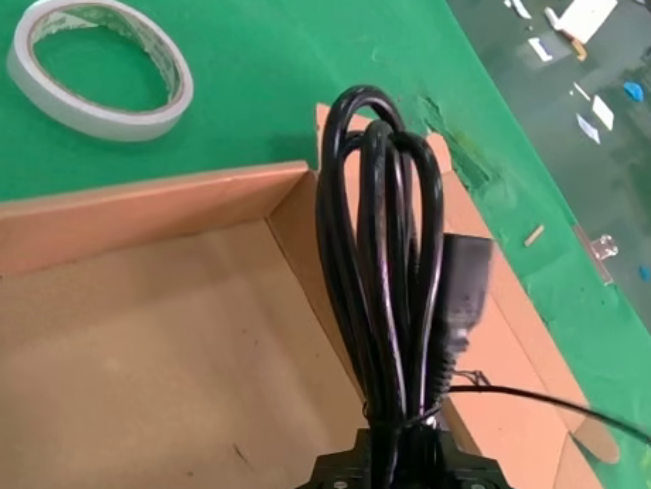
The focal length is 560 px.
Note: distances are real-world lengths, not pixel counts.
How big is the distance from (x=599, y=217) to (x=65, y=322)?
2.734m

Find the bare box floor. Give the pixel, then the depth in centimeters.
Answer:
[149, 380], 25.5 centimeters

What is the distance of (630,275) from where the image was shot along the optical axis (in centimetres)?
246.6

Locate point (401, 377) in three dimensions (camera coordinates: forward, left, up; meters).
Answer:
(0.134, -0.019, -0.032)

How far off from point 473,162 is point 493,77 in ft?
7.494

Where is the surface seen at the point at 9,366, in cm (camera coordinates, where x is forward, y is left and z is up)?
(22.6, 12.2, -4.7)

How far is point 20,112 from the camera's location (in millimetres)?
283

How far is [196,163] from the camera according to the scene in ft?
1.087

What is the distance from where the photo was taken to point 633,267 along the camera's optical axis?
8.301 ft

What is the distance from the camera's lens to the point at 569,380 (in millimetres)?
446

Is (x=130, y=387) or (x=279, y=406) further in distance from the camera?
(x=279, y=406)

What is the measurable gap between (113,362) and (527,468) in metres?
0.236

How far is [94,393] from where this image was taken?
239 millimetres

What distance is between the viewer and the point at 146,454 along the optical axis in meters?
0.239

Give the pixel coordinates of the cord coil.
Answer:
(395, 267)

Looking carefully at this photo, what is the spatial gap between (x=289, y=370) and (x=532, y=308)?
25.8 centimetres

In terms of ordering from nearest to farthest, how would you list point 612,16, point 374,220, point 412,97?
point 374,220, point 412,97, point 612,16

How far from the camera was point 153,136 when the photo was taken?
1.045 ft
